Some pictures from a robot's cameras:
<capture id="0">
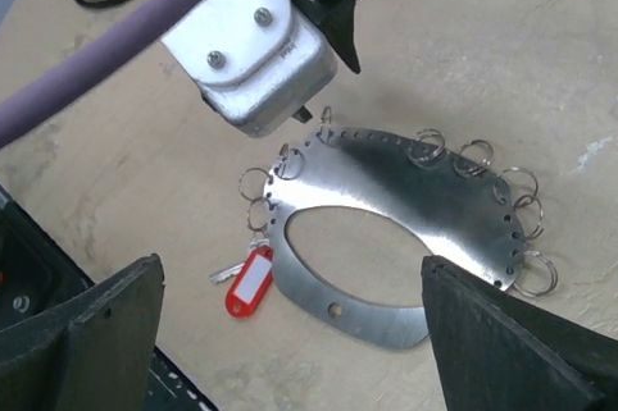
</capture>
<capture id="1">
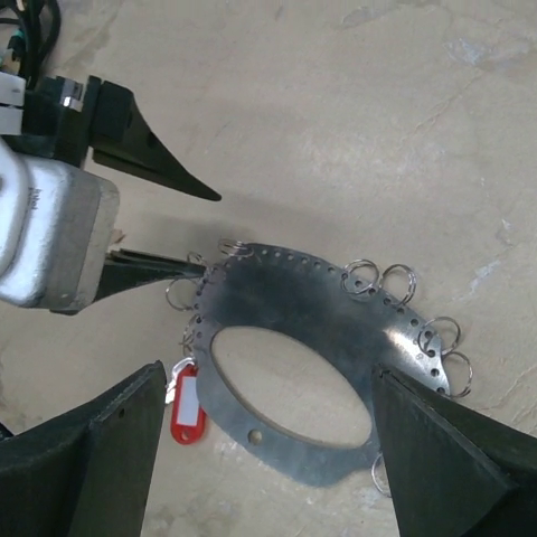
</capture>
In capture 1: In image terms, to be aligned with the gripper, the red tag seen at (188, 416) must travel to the right.
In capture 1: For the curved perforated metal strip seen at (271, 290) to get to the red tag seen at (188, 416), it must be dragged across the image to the left.
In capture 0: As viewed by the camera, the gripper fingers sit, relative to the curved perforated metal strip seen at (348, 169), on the left.
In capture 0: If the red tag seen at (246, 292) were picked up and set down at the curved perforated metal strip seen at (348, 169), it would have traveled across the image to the right.
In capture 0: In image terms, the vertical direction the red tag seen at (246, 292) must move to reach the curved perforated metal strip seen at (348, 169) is up.
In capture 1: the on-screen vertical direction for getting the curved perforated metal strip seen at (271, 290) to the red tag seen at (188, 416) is down
